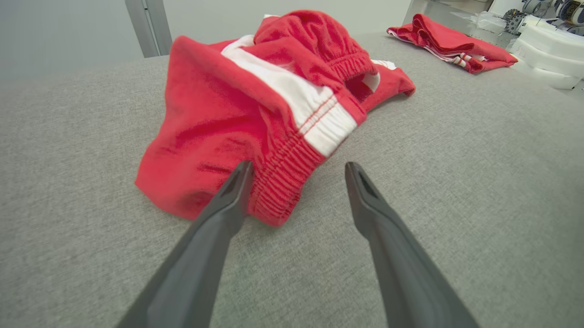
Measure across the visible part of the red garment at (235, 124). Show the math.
Physical size ≈ 15.6 cm
Opposite edges: (156, 205), (337, 22)
Apparent size = √((337 - 156)² + (205 - 22)²) = 257 px
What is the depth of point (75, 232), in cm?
11.0
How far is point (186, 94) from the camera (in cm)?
12.4
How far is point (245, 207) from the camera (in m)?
0.089
